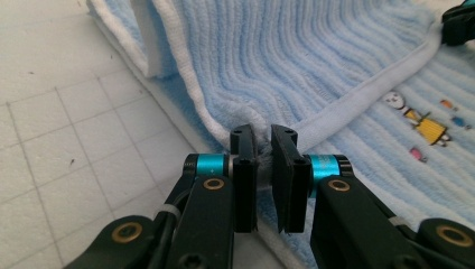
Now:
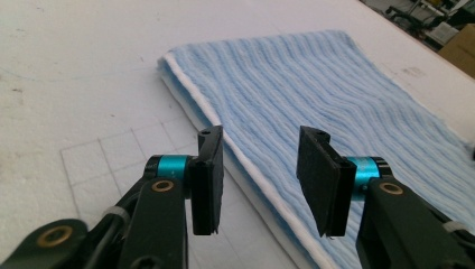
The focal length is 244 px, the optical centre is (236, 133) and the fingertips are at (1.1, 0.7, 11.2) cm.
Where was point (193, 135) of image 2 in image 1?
[138, 89]
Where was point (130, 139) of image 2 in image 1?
[52, 100]
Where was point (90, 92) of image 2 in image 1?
[2, 46]
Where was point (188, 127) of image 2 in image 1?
[132, 80]
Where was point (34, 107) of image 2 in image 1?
out of view
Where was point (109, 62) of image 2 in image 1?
[33, 9]
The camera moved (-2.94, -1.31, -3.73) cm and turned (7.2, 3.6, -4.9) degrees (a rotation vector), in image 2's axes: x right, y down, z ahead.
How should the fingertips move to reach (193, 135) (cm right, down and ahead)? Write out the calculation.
Same point in image 1: (138, 89)
Lens distortion: small
With the camera's turn undone = (138, 89) rotated by (-7.2, -3.6, 4.9) degrees = (124, 110)
Disparity in x = 124 - 193 = -69 px
Pixels from centre = 124 - 236 = -112 px
Depth = (focal length * move right - pixels from centre * move ahead) / disparity = (244 * (-2.94) - (-112) * (-3.73)) / (-69) = (-717.36 - 417.76) / (-69) = -1135.12 / (-69) = 16.5 cm
Right of the camera = (x - centre x) * depth / focal length = (193 - 236) * 16.5 / 244 = -2.9 cm
Down from the camera = (y - centre y) * depth / focal length = (135 - 133) * 16.5 / 244 = 0.1 cm
Offset = (right, down, depth) - fingertips = (-2.9, 0.1, 16.5) - (1.1, 0.7, 11.2) = (-4.0, -0.6, 5.3) cm
If I closed now, would that point be between the fingertips? no
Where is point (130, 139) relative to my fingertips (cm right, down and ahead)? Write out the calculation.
Same point in image 1: (52, 100)
Lens distortion: small
With the camera's turn undone = (52, 100) rotated by (-7.2, -3.6, 4.9) degrees = (32, 113)
Disparity in x = 32 - 130 = -98 px
Pixels from centre = 32 - 236 = -204 px
Depth = (focal length * move right - pixels from centre * move ahead) / disparity = (244 * (-2.94) - (-204) * (-3.73)) / (-98) = (-717.36 - 760.92) / (-98) = -1478.28 / (-98) = 15.1 cm
Right of the camera = (x - centre x) * depth / focal length = (130 - 236) * 15.1 / 244 = -6.6 cm
Down from the camera = (y - centre y) * depth / focal length = (139 - 133) * 15.1 / 244 = 0.4 cm
Offset = (right, down, depth) - fingertips = (-6.6, 0.4, 15.1) - (1.1, 0.7, 11.2) = (-7.7, -0.3, 3.9) cm
If I closed now, would that point be between the fingertips? no
